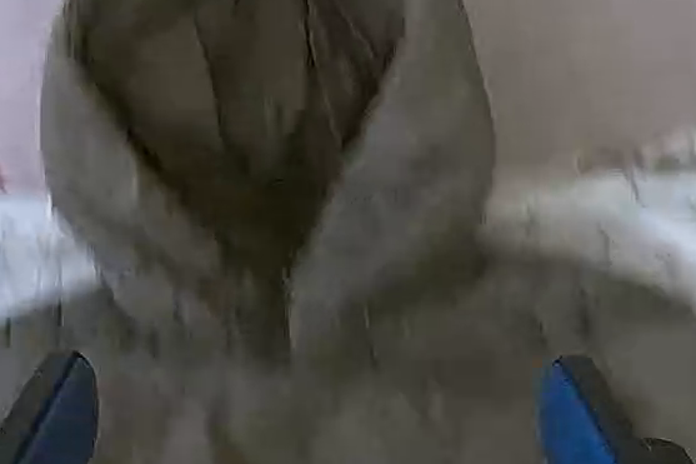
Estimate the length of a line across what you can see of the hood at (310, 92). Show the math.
Physical span: about 27.4 cm
Opposite edges: (71, 227), (463, 7)
Span in the image = sqrt((463 - 71)^2 + (227 - 7)^2) = 450 px
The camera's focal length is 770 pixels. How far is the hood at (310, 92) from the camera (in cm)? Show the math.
Distance from the camera = focal length * physical span / span in the image = 770 * 27.4 / 450 = 46.9 cm
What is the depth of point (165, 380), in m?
0.395
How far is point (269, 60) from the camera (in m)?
0.458
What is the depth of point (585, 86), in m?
0.509
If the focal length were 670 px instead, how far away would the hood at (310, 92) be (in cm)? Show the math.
Distance from the camera = focal length * physical span / span in the image = 670 * 27.4 / 450 = 40.8 cm
